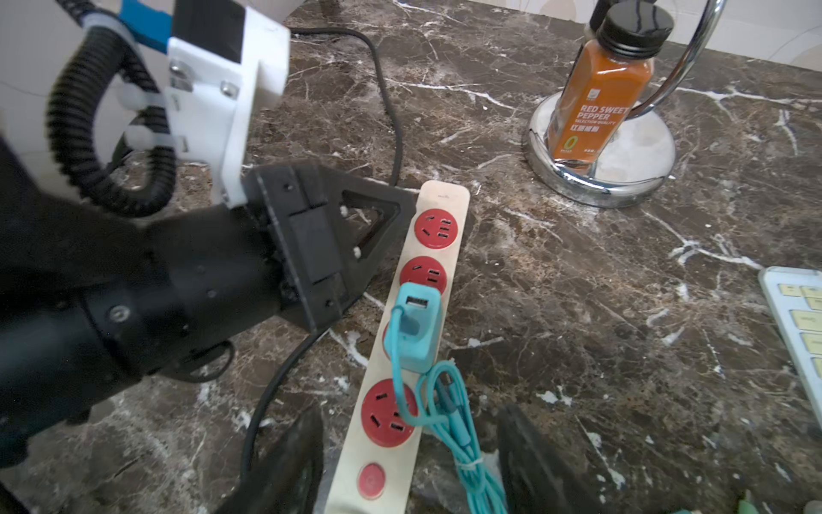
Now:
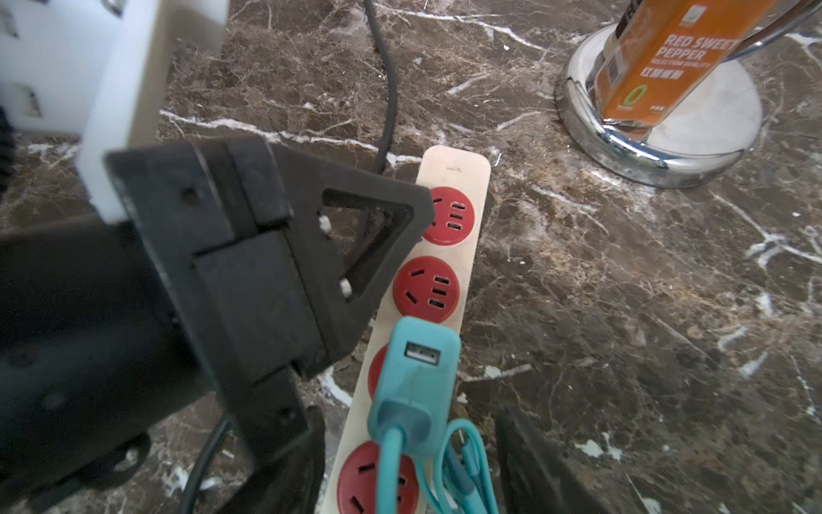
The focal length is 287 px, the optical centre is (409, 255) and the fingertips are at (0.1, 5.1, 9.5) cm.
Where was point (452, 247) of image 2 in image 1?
[441, 250]
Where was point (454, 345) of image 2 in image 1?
[436, 297]
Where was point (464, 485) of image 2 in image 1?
[449, 407]
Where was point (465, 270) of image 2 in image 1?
[450, 265]
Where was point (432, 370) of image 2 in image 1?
[423, 311]
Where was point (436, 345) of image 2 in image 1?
[425, 297]
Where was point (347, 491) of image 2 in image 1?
[368, 412]
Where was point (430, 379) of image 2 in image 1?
[421, 316]
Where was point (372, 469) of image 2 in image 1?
[385, 397]
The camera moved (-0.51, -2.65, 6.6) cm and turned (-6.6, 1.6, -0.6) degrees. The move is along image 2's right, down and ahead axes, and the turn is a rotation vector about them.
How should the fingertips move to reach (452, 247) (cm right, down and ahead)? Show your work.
In image 1: (441, 250)
Lens distortion: small
With the camera's turn undone = (441, 250) rotated by (6.6, -1.6, 0.6) degrees = (433, 217)
Parallax in y = 217 - 247 = -30 px
Pixels from centre = 217 - 255 = -38 px
Depth = (focal length * move down - pixels from centre * move ahead) / parallax = (287 * (-2.65) - (-38) * 6.6) / (-30) = (-760.55 - (-250.8)) / (-30) = -509.75 / (-30) = 17.0 cm
Right of the camera = (x - centre x) * depth / focal length = (452 - 409) * 17.0 / 287 = 2.5 cm
Down from the camera = (y - centre y) * depth / focal length = (247 - 255) * 17.0 / 287 = -0.5 cm
From the fingertips = (right, down, depth) - fingertips = (2.5, -0.5, 17.0) - (0.1, 5.1, 9.5) = (2.4, -5.6, 7.5) cm
Would closing now pinch that exact spot? no
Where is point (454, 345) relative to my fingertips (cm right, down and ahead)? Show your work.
In image 1: (436, 297)
Lens distortion: small
With the camera's turn undone = (436, 297) rotated by (6.6, -1.6, 0.6) degrees = (427, 264)
Parallax in y = 264 - 345 = -81 px
Pixels from centre = 264 - 255 = 9 px
Depth = (focal length * move down - pixels from centre * move ahead) / parallax = (287 * (-2.65) - 9 * 6.6) / (-81) = (-760.55 - 59.4) / (-81) = -819.95 / (-81) = 10.1 cm
Right of the camera ≈ 1.6 cm
Down from the camera ≈ 3.0 cm
From the fingertips = (right, down, depth) - fingertips = (1.6, 3.0, 10.1) - (0.1, 5.1, 9.5) = (1.5, -2.1, 0.6) cm
Would closing now pinch that exact spot? maybe
